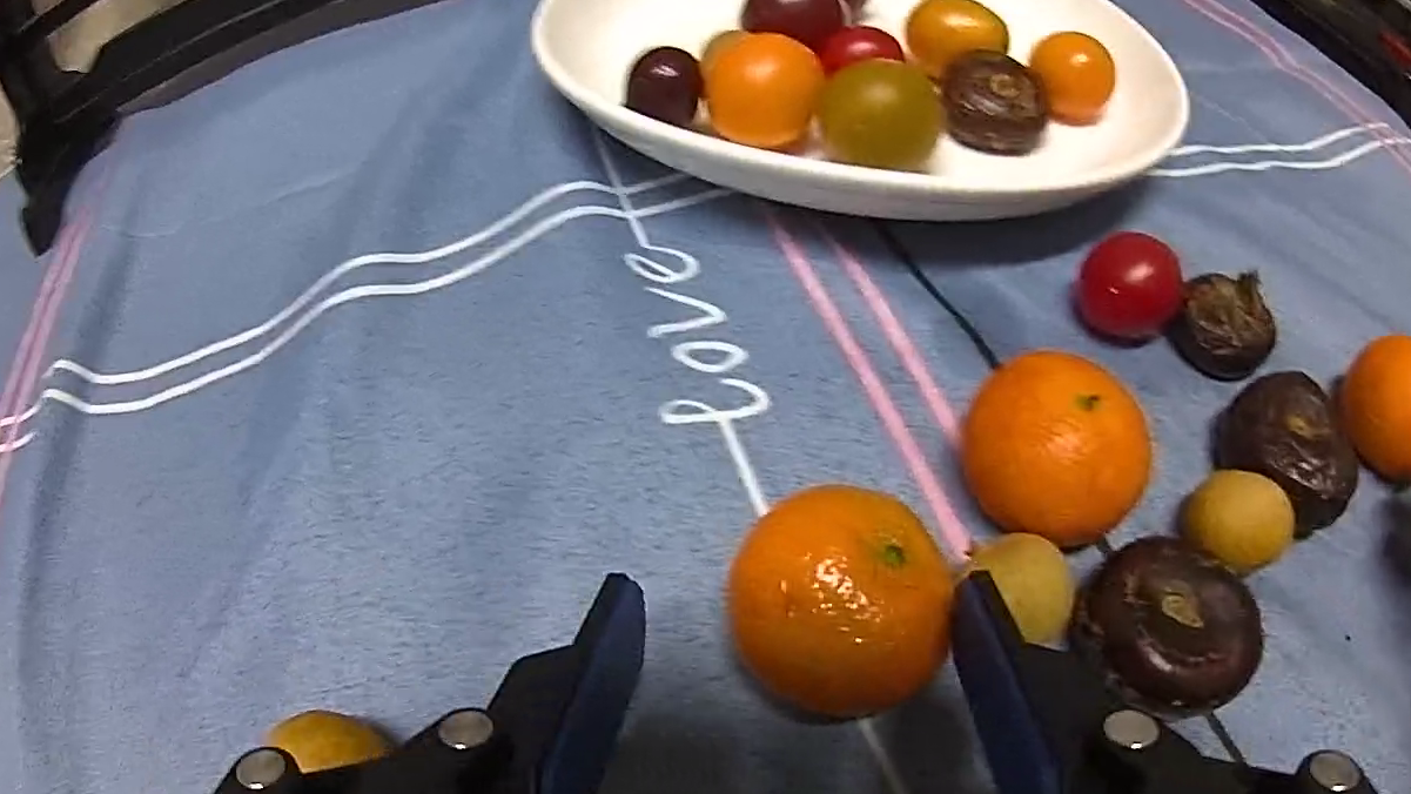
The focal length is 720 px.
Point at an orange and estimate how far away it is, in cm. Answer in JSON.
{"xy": [838, 599], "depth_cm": 11.4}
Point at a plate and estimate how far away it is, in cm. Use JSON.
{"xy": [1147, 159], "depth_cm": 19.2}
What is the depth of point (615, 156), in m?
0.23
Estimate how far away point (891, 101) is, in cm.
19.2
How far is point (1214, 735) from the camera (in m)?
0.13
